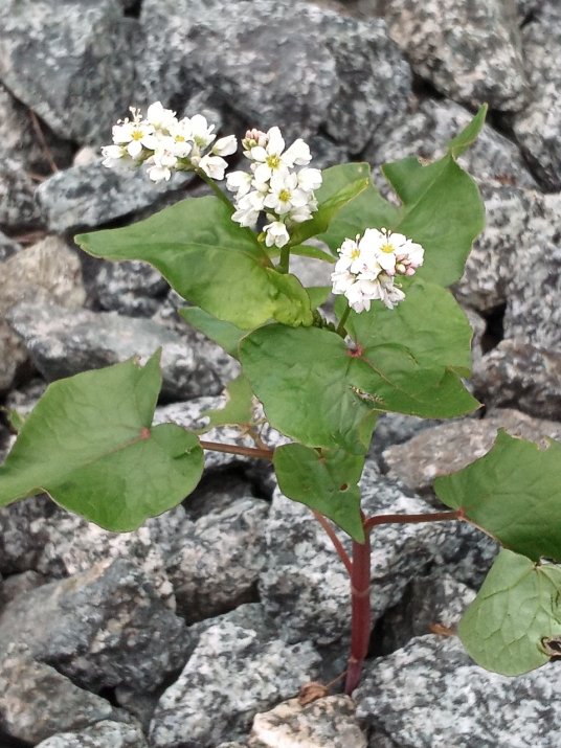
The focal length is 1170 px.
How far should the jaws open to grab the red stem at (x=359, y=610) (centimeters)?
0.3 cm.
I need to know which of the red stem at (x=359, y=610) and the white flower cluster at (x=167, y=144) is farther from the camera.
The red stem.
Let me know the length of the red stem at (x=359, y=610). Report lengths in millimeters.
34 mm.
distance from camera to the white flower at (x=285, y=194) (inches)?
7.3 in.
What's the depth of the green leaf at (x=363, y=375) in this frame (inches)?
7.8 in.
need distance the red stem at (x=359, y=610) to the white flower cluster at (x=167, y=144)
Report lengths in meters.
0.104 m.
